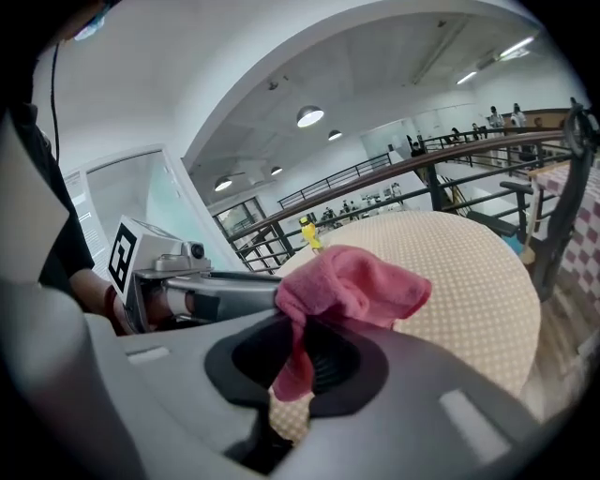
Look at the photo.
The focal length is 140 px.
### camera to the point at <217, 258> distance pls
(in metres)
1.703 metres

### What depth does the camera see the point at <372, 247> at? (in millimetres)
588 millimetres

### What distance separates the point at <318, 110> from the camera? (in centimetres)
201.8 centimetres

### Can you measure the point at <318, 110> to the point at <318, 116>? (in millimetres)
211 millimetres

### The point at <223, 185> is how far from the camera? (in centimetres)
375.9 centimetres

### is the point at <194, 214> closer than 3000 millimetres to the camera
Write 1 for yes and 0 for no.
1

